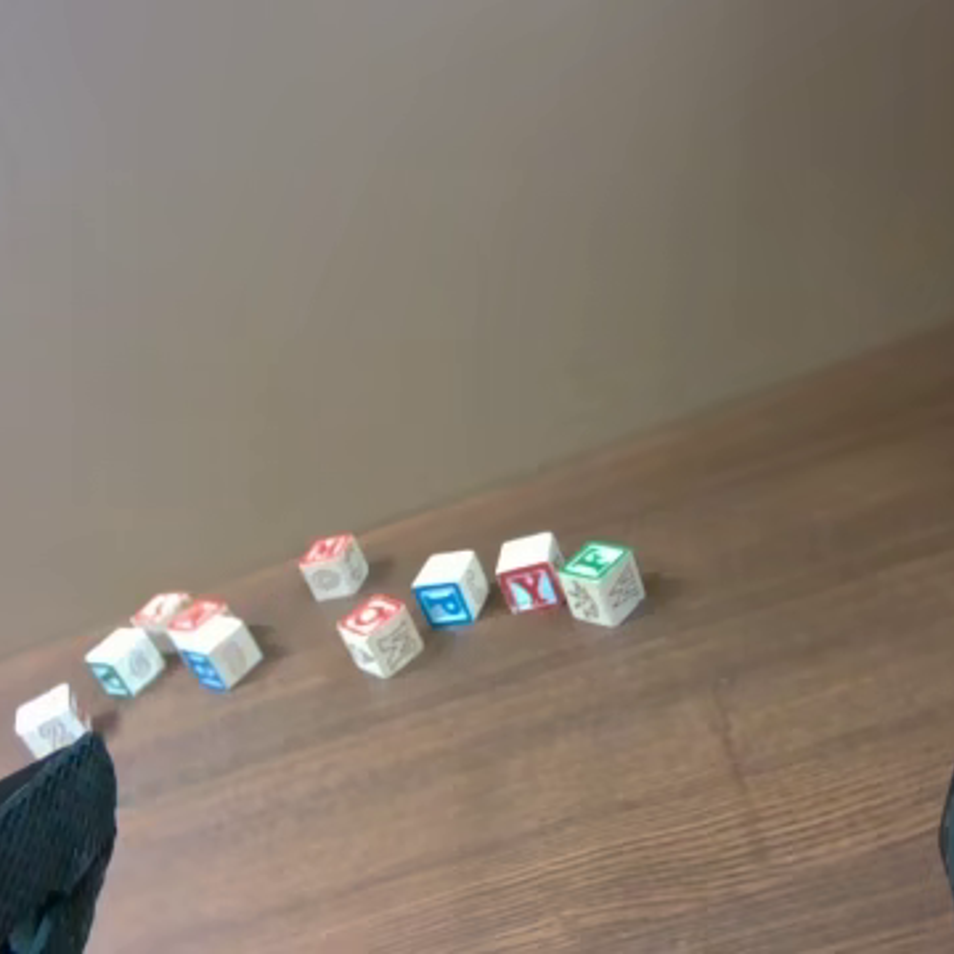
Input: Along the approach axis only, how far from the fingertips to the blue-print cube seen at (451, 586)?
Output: Only counting the approach direction, the blue-print cube seen at (451, 586) is forward of the fingertip plane by 33.3cm.
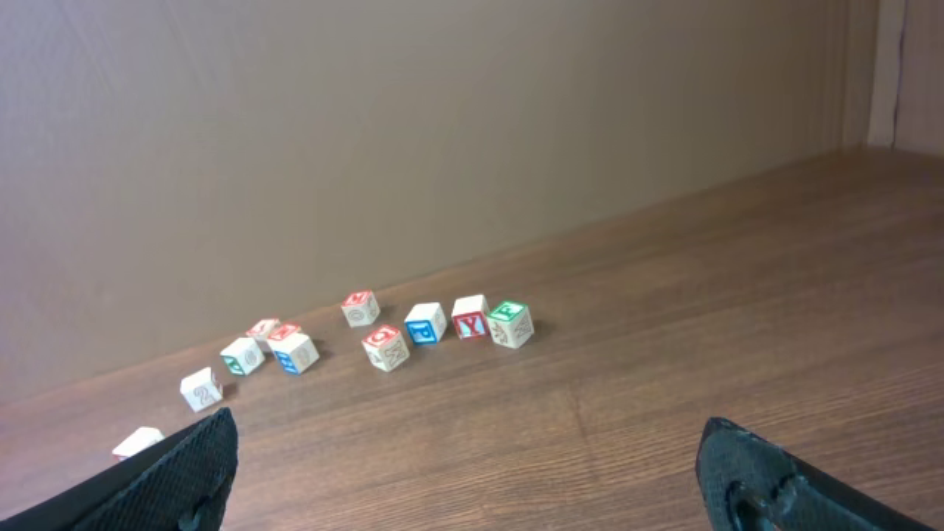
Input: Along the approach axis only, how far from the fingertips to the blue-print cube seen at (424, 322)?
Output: Only counting the approach direction, the blue-print cube seen at (424, 322) is forward of the fingertip plane by 33.6cm.
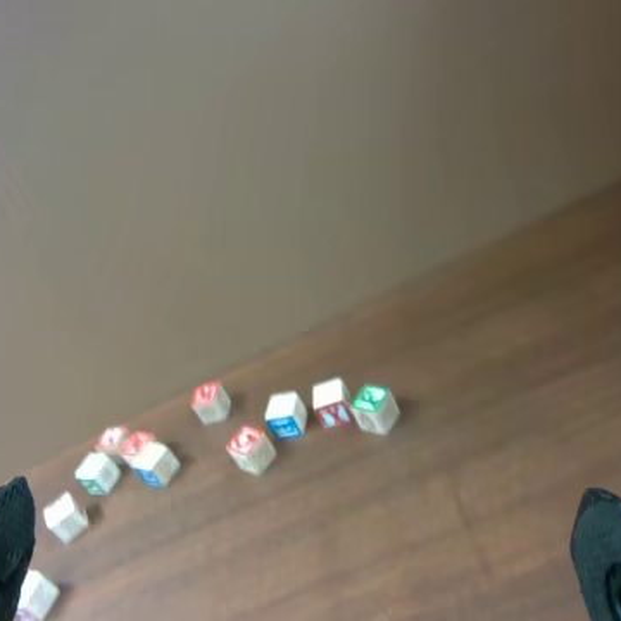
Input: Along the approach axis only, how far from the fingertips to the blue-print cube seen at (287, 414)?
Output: Only counting the approach direction, the blue-print cube seen at (287, 414) is forward of the fingertip plane by 37.5cm.
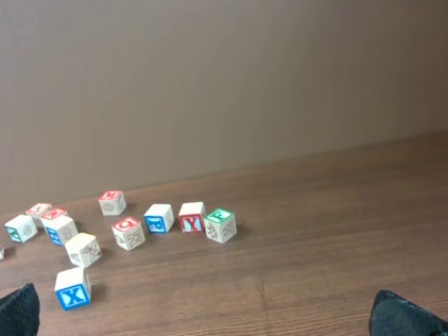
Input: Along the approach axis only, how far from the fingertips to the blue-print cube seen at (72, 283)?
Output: Only counting the approach direction, the blue-print cube seen at (72, 283) is forward of the fingertip plane by 21.5cm.
